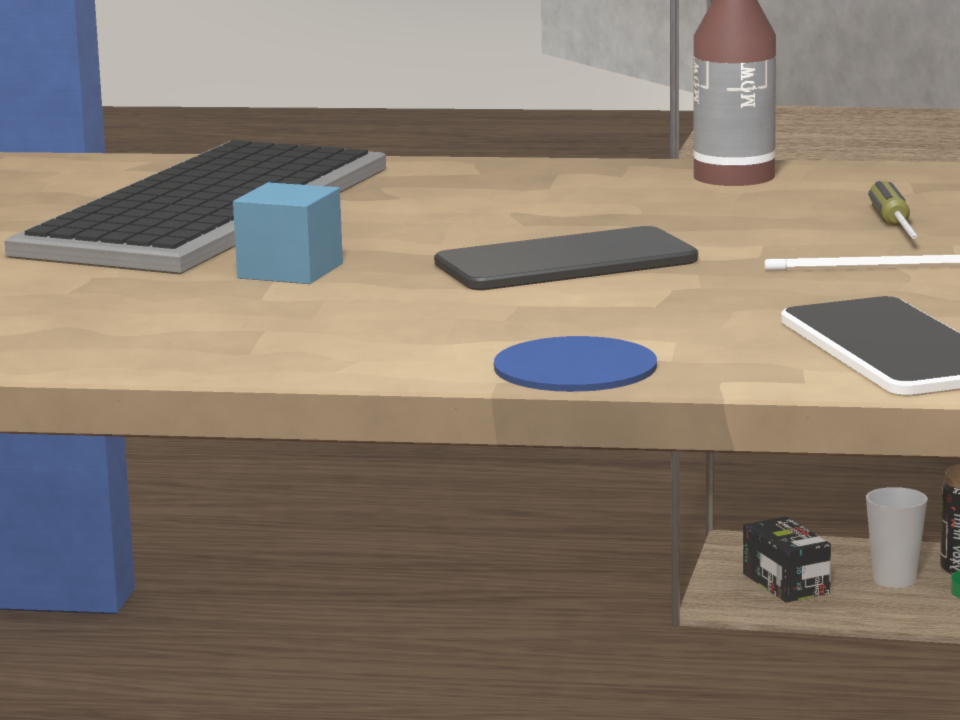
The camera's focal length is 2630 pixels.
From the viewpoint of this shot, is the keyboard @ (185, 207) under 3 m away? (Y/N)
Y
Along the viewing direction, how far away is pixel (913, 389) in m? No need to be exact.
1.4 m
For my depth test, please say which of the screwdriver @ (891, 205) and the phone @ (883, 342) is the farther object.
the screwdriver
